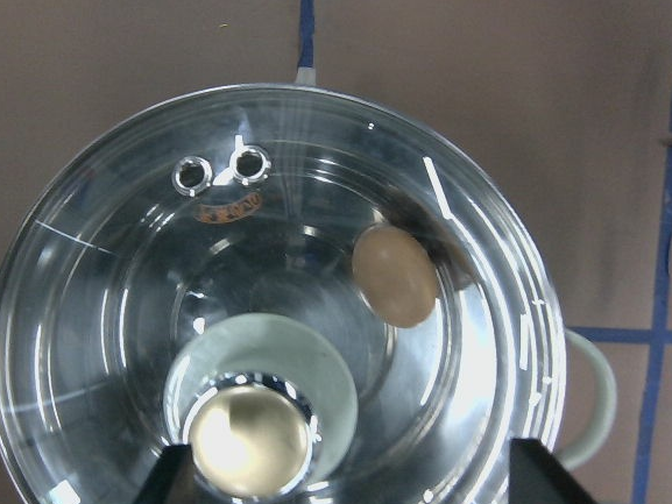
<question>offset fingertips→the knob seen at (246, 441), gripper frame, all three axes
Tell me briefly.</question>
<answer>It's 3.2 cm to the left, 0.0 cm up and 1.1 cm forward.</answer>
